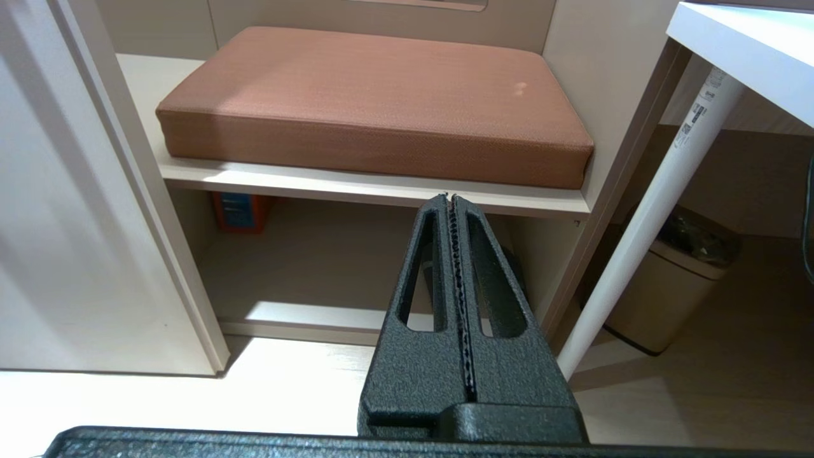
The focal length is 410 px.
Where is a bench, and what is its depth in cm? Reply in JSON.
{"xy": [381, 108], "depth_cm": 66.2}
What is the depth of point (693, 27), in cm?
42.5
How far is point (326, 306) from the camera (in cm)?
92.8
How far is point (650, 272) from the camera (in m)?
0.85
